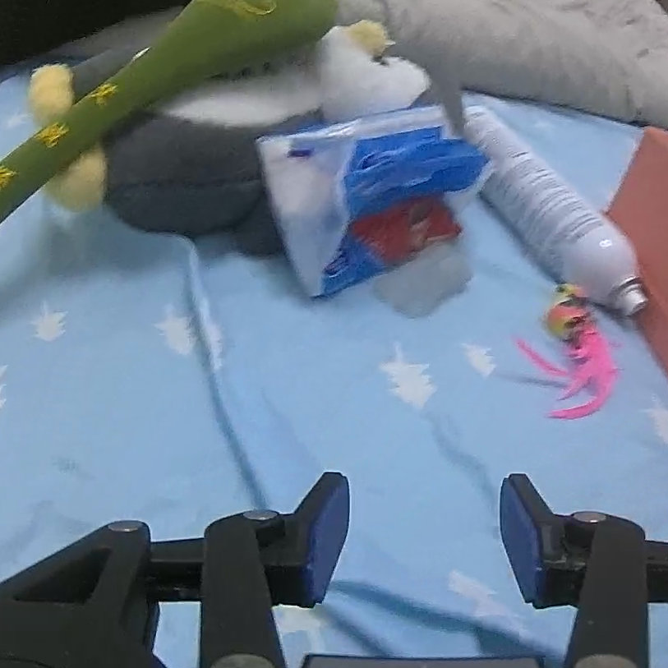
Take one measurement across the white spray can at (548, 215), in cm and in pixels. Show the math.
Real size ≈ 5.6 cm
Edge pixels: (524, 243), (573, 189)
Size in pixels = √((573 − 524)² + (243 − 189)²) = 73 px
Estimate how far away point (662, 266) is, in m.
0.425
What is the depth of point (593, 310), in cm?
43.6
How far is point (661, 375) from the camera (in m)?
0.411
